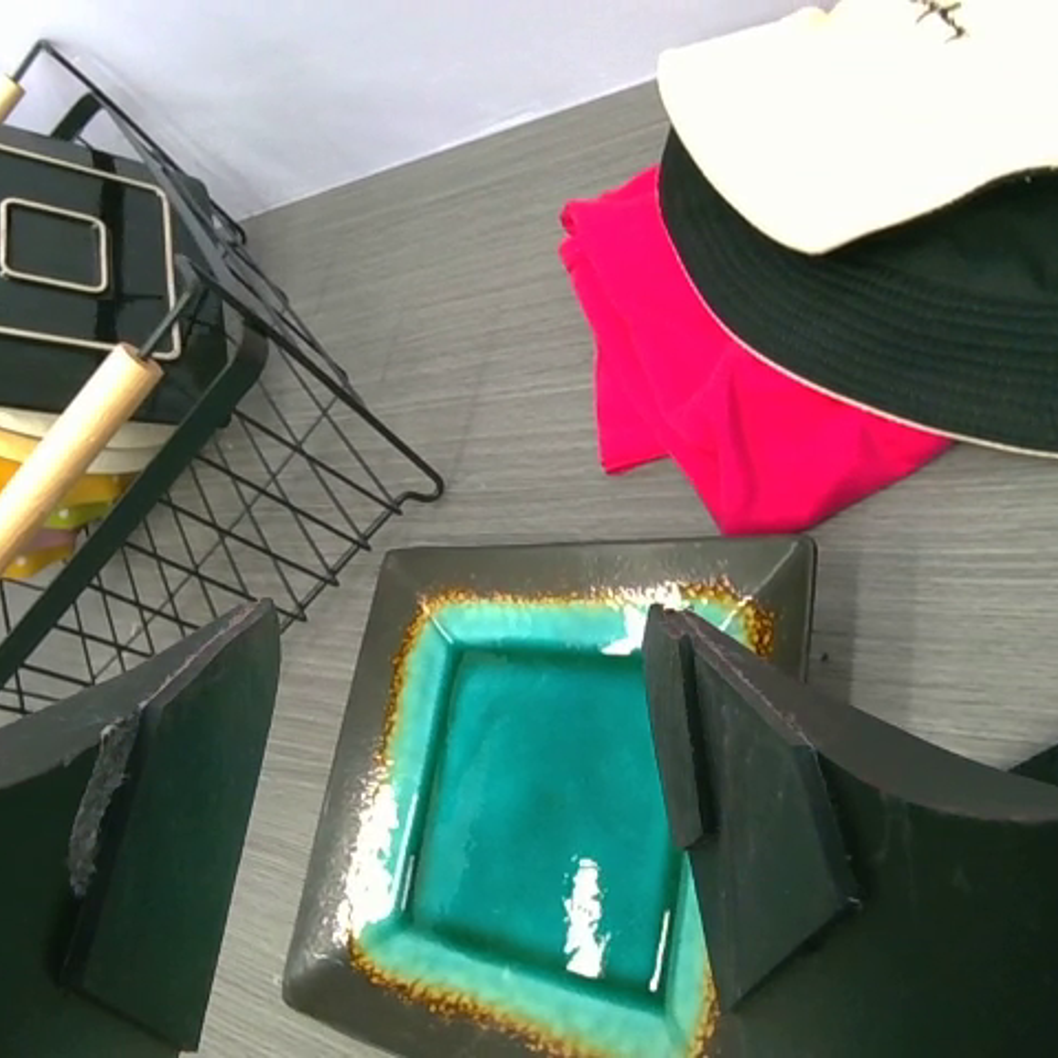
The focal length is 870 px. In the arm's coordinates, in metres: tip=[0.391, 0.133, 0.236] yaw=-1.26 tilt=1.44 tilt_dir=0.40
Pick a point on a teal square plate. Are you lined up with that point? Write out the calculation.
Teal square plate: at (501, 904)
Where the gripper would land if lowered straight down: (814, 841)
Error right in the picture ≈ -0.116 m
Error up in the picture ≈ -0.015 m
Picture right, in the arm's axes = (cos(yaw), sin(yaw)) = (cos(-1.26), sin(-1.26)) = (0.306, -0.952)
Picture up, in the arm's axes = (-sin(yaw), cos(yaw)) = (0.952, 0.306)
Move = error right · picture right + error up · picture up = -0.116 · (0.306, -0.952) + (-0.015) · (0.952, 0.306) = (-0.050, 0.106) m
New position = tip + move = (0.391, 0.133) + (-0.050, 0.106) = (0.341, 0.239) m
Length of the move = √((-0.050)² + 0.106²) = 0.117 m
Lined up (within 0.02 m)? 0.117 ≥ 0.02, so no
